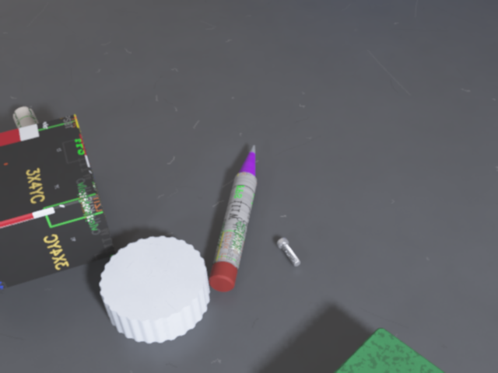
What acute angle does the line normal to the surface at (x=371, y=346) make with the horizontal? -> 90°
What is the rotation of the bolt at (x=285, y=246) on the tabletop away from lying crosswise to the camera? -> 64°
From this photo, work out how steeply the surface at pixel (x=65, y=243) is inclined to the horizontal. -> 90°
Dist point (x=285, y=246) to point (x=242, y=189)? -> 1.8 in
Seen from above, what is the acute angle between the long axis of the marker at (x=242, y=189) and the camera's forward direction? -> 12°
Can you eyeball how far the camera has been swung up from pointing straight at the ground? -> 46°
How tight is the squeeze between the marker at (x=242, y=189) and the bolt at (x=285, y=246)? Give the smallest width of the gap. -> 0.7 in
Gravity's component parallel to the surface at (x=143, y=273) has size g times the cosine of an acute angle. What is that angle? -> 90°
